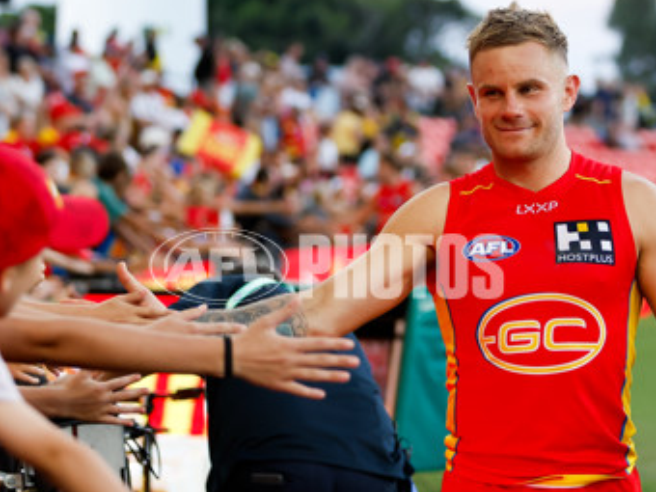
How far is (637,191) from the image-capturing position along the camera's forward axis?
11.0ft

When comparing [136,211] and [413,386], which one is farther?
[136,211]

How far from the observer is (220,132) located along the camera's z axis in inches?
700

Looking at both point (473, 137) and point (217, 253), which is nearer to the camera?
point (217, 253)

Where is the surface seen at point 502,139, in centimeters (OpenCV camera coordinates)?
(46, -28, 334)

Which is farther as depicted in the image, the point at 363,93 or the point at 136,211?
the point at 363,93

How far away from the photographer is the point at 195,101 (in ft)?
73.2

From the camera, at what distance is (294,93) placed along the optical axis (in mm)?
26210

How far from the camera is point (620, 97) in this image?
36779 millimetres

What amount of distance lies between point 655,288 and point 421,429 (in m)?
4.00

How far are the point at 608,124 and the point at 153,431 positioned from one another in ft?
105

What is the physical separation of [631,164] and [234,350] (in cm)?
3152

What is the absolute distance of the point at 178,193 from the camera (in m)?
15.3

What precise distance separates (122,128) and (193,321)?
1424cm

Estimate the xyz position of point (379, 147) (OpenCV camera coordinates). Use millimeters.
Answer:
(963, -1853, 24031)

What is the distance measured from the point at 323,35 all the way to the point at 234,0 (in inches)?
219

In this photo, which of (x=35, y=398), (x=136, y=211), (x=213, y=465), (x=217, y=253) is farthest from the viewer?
(x=136, y=211)

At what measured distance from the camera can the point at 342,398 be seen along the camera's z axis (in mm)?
3597

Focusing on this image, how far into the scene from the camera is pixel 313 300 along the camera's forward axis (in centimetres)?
337

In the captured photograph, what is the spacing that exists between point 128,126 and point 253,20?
168 ft

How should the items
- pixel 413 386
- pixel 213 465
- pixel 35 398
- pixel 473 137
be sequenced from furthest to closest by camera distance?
pixel 473 137
pixel 413 386
pixel 213 465
pixel 35 398

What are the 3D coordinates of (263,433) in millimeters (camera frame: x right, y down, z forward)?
(-178, 515, 3496)

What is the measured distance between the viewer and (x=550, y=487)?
10.5 ft
